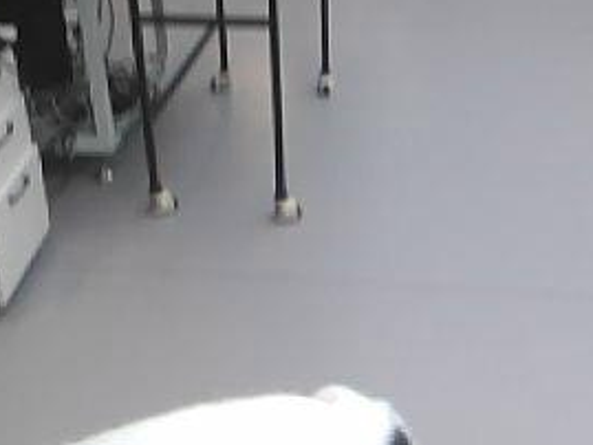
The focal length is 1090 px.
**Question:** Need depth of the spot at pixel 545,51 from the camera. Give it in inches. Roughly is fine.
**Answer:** 159in from the camera.

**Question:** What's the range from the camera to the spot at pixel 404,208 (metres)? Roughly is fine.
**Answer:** About 3.00m.

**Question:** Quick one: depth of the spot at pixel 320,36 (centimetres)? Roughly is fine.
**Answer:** It's 420cm away.

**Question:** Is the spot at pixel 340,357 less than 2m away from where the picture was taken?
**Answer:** Nope.

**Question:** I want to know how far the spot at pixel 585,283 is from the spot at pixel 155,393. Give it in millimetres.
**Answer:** They're about 1073mm apart.

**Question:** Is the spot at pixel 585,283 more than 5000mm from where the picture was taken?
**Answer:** Nope.

